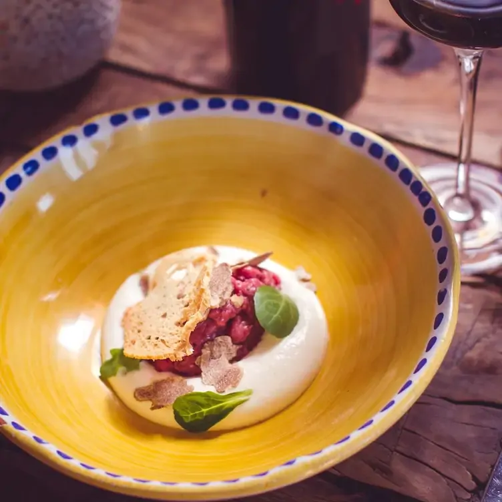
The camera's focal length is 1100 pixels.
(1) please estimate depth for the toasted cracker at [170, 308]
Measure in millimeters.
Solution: around 531 mm
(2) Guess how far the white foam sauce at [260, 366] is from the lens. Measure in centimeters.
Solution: around 51.5 cm
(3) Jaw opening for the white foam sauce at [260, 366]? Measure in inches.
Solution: around 4.1 in
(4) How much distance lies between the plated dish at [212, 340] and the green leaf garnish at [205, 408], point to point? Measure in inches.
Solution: around 1.5 in
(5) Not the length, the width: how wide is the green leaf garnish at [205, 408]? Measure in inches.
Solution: around 0.6 in
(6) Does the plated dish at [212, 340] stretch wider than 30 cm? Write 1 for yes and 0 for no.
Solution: 0
